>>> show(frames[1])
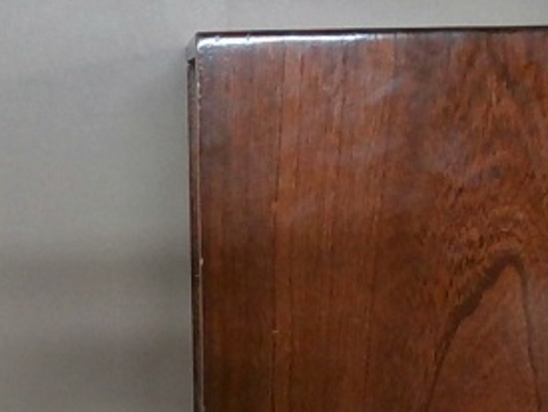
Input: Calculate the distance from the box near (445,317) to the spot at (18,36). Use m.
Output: roughly 0.358 metres
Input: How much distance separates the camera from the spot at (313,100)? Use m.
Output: I'd say 0.381 metres.
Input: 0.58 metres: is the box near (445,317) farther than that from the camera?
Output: No
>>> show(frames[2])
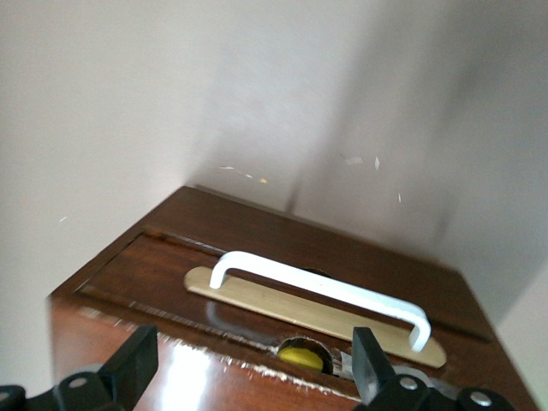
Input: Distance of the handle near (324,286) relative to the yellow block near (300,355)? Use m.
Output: 0.048 metres or so.
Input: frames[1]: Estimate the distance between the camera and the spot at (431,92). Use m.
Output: Approximately 0.389 metres.
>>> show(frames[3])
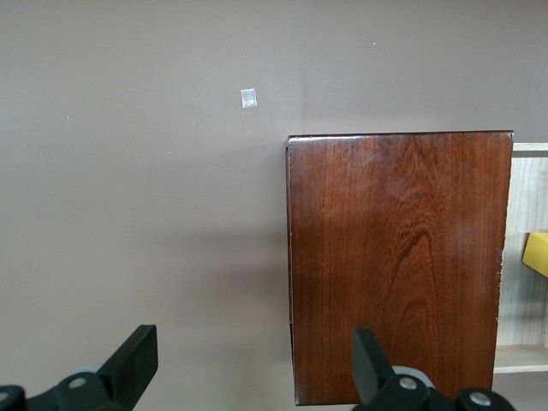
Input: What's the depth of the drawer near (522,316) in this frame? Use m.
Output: I'd estimate 0.510 metres.
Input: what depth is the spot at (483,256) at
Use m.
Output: About 0.394 metres.
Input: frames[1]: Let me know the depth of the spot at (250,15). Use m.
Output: It's 0.575 metres away.
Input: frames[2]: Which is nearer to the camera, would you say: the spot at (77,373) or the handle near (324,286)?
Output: Looks like the spot at (77,373).
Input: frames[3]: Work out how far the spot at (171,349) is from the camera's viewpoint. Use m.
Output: Maybe 0.636 metres.
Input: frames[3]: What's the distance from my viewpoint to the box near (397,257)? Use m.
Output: Around 0.394 metres.
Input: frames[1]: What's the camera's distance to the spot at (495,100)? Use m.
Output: Roughly 0.395 metres.
